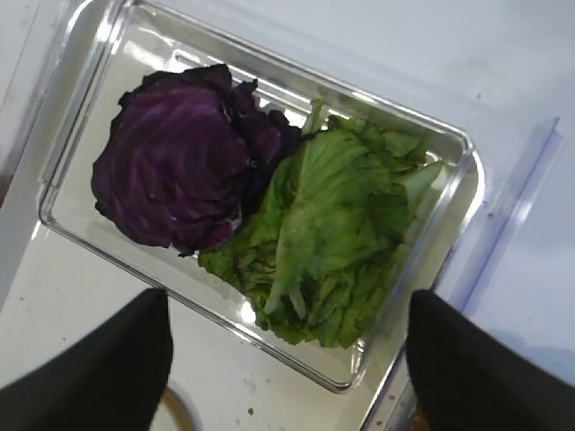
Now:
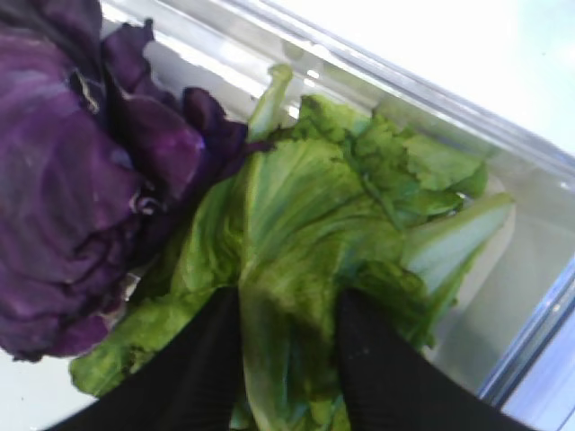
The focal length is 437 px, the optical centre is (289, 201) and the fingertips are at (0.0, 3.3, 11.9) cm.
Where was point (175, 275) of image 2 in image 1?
[262, 209]
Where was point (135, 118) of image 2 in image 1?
[245, 126]
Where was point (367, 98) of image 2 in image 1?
[363, 114]
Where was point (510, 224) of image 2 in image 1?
[442, 176]
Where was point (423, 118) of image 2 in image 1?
[391, 120]
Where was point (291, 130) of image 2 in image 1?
[323, 131]
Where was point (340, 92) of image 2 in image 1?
[349, 113]
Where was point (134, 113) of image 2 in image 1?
[245, 123]
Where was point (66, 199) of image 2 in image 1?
[217, 160]
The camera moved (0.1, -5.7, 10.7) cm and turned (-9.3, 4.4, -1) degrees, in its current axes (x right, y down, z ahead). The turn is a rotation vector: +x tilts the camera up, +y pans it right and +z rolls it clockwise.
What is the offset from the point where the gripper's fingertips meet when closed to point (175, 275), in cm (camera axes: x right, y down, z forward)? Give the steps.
Match in image 1: (262, 209)
Lens distortion: small
Without the rotation = (262, 209) rotated by (9.3, -4.4, 1) degrees = (228, 137)
Parallax in y = 137 − 275 = -138 px
Pixels from centre = 137 − 201 = -64 px
Depth = (focal length × move down − pixels from centre × move ahead) / parallax = (437 × (-5.7) − (-64) × 10.7) / (-138) = (-2490.9 − (-684.8)) / (-138) = -1806.1 / (-138) = 13.1 cm
Right of the camera = (x − centre x) × depth / focal length = (175 − 289) × 13.1 / 437 = -3.4 cm
Down from the camera = (y − centre y) × depth / focal length = (275 − 201) × 13.1 / 437 = 2.2 cm
Offset = (right, down, depth) − fingertips = (-3.4, 2.2, 13.1) − (0.0, 3.3, 11.9) = (-3.4, -1.1, 1.2) cm
Between the fingers? maybe
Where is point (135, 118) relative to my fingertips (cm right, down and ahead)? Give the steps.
Match in image 1: (245, 126)
Lens distortion: small
Without the rotation = (245, 126) rotated by (9.3, -4.4, 1) degrees = (210, 48)
Parallax in x = 210 − 135 = 75 px
Pixels from centre = 210 − 289 = -79 px
Depth = (focal length × move right − pixels from centre × move ahead) / parallax = (437 × 0.1 − (-79) × 10.7) / 75 = (43.7 − (-845.3)) / 75 = 889 / 75 = 11.9 cm
Right of the camera = (x − centre x) × depth / focal length = (135 − 289) × 11.9 / 437 = -4.2 cm
Down from the camera = (y − centre y) × depth / focal length = (118 − 201) × 11.9 / 437 = -2.3 cm
Offset = (right, down, depth) − fingertips = (-4.2, -2.3, 11.9) − (0.0, 3.3, 11.9) = (-4.2, -5.6, 0.0) cm
Between the fingers? no
